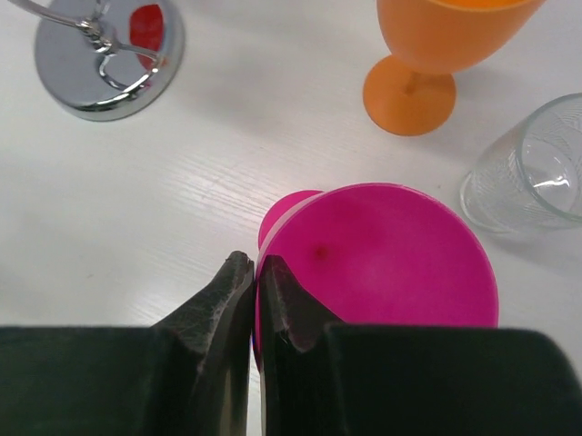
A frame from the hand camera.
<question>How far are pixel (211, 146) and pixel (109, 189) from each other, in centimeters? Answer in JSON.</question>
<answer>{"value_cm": 10.3}</answer>
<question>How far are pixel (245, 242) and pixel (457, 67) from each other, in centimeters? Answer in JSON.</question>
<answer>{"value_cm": 20.1}</answer>
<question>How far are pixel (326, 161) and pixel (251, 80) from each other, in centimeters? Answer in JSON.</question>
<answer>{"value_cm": 10.2}</answer>
